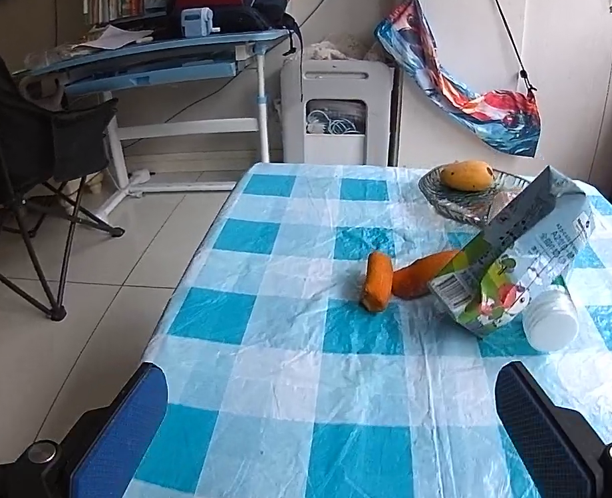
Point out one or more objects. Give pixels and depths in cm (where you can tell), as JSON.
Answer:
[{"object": "blue desk", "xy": [171, 52], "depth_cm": 101.6}, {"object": "glass bowl", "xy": [471, 198]}, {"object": "crushed milk carton", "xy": [514, 255], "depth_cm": 24.5}, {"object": "white cap", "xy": [551, 318], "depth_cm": 22.9}, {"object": "checked table", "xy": [331, 418], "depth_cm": 22.1}]

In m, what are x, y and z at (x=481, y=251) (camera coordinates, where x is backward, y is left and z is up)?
(-0.268, -0.122, -0.002)

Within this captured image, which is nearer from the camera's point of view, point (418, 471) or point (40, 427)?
point (418, 471)

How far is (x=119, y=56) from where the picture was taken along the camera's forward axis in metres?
1.025

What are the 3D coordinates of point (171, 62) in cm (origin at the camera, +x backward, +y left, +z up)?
(-104.1, 38.9, 52.8)

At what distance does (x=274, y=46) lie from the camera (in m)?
1.250

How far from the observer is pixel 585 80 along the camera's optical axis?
3.676 feet

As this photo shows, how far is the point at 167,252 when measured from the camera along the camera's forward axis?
1184mm

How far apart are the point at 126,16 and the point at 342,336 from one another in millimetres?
1471

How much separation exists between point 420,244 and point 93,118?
36.37 inches

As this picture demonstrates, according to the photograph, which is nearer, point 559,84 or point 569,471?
point 569,471

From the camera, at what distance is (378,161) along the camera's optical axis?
1.357 m

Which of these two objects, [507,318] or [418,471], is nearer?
[418,471]

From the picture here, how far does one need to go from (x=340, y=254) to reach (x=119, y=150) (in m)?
1.358

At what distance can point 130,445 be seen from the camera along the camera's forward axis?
0.277ft

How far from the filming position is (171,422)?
0.709 feet

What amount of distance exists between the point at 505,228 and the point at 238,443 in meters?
0.221

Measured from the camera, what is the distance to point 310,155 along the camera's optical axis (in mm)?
1374
